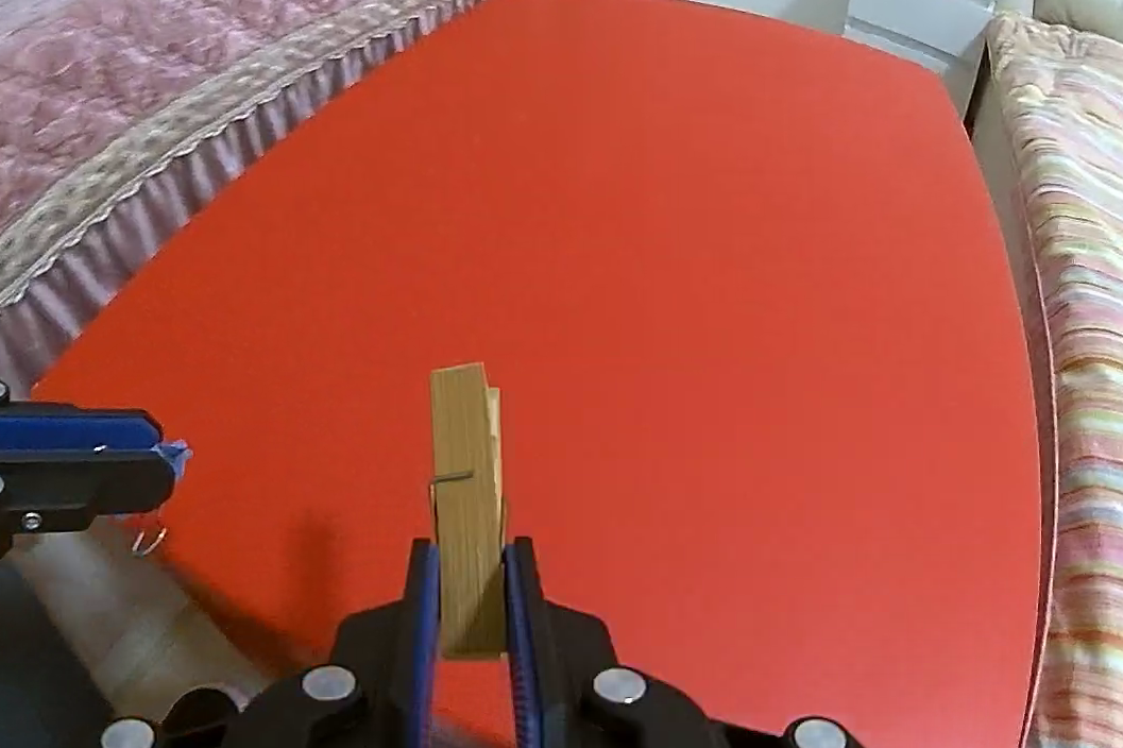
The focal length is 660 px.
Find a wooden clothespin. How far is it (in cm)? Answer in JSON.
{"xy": [461, 398], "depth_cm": 13.3}
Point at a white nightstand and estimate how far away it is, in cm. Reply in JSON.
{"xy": [921, 5], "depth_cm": 96.8}
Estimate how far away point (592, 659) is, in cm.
9.0
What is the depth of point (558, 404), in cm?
28.4
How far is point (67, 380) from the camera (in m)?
0.328
